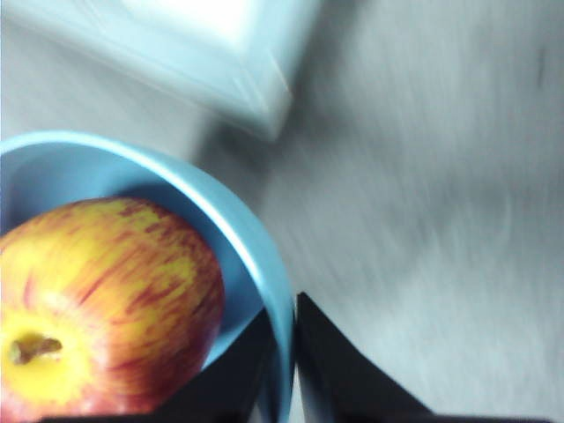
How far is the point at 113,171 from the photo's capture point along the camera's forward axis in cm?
13.5

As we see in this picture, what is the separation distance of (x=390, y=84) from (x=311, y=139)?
43 mm

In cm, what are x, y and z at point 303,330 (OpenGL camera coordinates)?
(0.4, -2.9, -9.7)

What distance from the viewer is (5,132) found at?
239 mm

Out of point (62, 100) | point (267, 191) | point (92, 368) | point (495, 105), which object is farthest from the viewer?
point (62, 100)

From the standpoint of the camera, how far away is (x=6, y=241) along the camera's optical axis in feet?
0.35

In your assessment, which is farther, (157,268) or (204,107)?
(204,107)

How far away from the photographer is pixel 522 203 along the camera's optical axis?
0.17 meters

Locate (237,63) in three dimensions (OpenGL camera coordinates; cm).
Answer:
(-2.5, 7.2, -19.4)

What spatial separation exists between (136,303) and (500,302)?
5.90 inches

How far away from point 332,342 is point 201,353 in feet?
0.16

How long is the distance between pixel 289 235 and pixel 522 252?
102mm

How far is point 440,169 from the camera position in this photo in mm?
175

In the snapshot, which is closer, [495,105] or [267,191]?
[495,105]

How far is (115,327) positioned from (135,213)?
0.113 feet

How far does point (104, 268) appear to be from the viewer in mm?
101

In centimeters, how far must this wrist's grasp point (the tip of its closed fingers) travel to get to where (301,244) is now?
7.2

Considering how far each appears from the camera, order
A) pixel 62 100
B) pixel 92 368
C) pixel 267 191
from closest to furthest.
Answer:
pixel 92 368, pixel 267 191, pixel 62 100

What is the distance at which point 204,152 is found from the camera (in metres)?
0.20

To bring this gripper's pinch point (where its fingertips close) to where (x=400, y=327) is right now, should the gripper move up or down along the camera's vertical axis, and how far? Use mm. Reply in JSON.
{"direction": "down", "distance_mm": 25}

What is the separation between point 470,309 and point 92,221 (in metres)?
0.15

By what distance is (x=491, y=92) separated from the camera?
16.6cm

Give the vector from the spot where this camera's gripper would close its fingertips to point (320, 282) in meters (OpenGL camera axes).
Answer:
(0.014, -0.006, -0.070)

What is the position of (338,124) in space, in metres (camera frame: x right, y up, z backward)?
(0.023, 0.040, -0.184)

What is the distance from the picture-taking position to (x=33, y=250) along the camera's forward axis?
4.00 inches

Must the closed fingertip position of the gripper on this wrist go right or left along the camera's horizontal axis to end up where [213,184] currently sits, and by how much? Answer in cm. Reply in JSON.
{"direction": "left", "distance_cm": 2.2}
